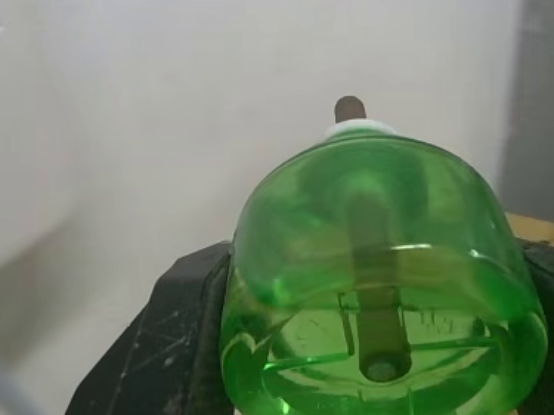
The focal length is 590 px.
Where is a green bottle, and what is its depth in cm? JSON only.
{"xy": [383, 325], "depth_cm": 7.3}
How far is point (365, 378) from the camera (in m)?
0.077
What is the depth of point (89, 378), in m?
0.066
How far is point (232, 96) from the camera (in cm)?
29.2
